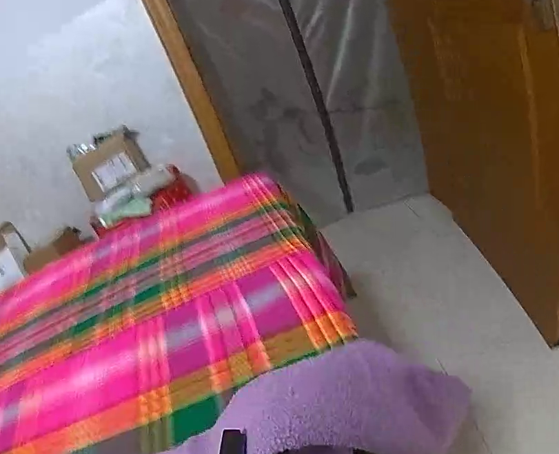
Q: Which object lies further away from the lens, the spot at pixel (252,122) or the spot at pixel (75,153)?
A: the spot at pixel (252,122)
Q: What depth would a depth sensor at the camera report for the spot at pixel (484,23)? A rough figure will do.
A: 872 mm
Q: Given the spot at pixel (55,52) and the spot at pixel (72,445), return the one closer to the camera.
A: the spot at pixel (72,445)
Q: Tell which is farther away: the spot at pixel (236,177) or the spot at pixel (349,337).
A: the spot at pixel (236,177)
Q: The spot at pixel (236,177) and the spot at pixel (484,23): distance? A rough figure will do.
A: 939 mm
